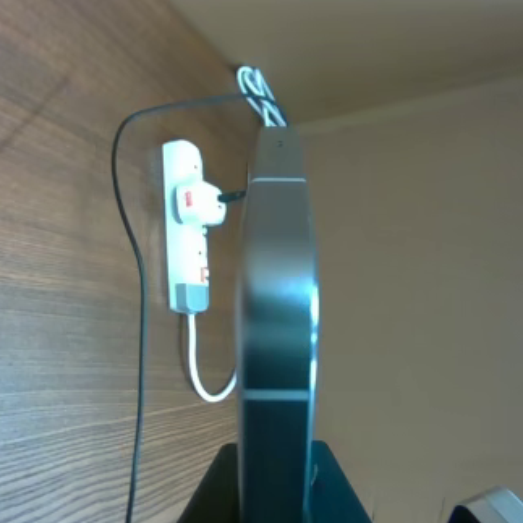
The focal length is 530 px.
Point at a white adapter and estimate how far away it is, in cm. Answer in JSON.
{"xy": [196, 211], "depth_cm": 59.0}
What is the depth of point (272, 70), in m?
0.857
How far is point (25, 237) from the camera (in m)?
0.428
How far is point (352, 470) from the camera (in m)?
0.942
